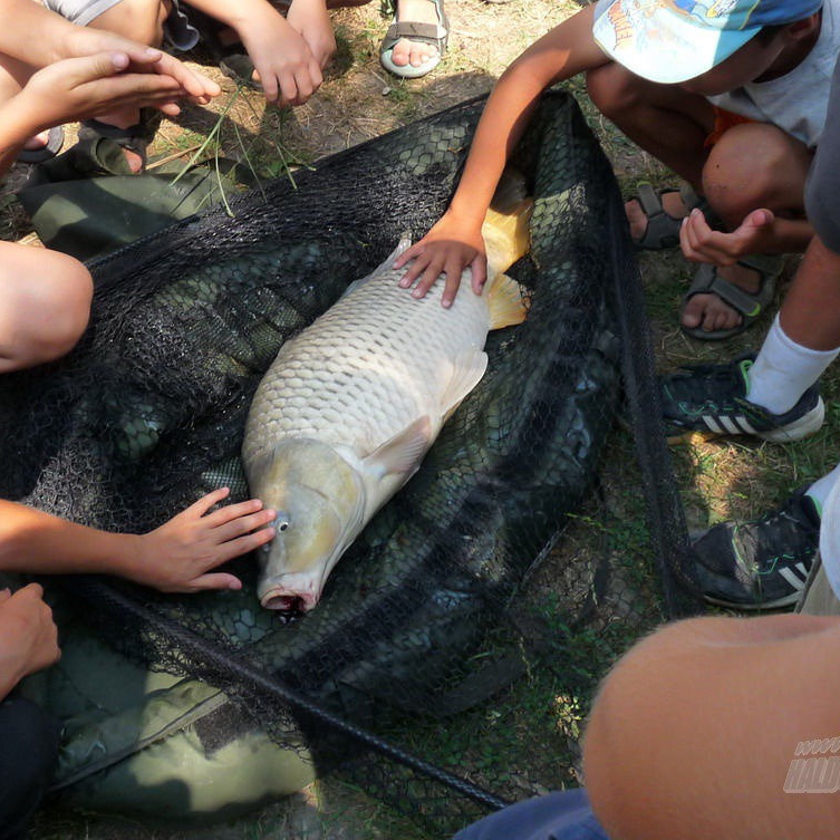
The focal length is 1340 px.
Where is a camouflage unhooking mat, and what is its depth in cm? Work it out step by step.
Pixel: (187, 430)
Edges: (74, 800), (570, 98)
Span in pixels = sqrt((570 - 74)^2 + (800 - 98)^2) = 860 px
Actual span: about 95.5 cm
Depth = focal length * actual span / span in pixels = 1340 * 95.5 / 860 = 148.8 cm
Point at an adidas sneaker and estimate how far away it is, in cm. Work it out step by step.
Pixel: (732, 405)
Edges: (662, 394), (824, 420)
Span in pixels = sqrt((824 - 662)^2 + (420 - 394)^2) = 164 px
Actual span: about 19.6 cm
Depth = focal length * actual span / span in pixels = 1340 * 19.6 / 164 = 160.1 cm
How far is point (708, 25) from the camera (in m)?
1.445
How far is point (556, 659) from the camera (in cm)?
136.3
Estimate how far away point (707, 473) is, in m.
1.586
